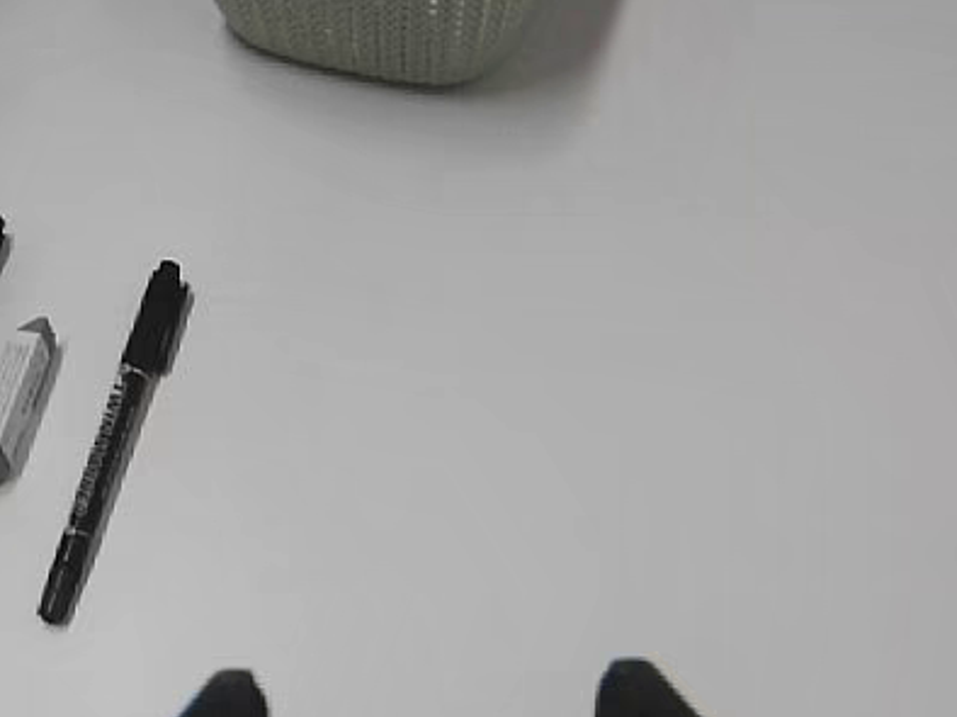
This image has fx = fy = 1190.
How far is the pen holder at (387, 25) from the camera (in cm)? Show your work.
Actual size ≈ 11.6 cm
Edges: (231, 27), (523, 27)
Apparent size = 523 - 231 = 292 px
Distance = focal length * actual size / apparent size = 1190 * 11.6 / 292 = 47.3 cm
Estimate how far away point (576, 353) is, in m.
0.419
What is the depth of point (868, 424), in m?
0.411
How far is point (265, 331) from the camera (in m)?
0.416
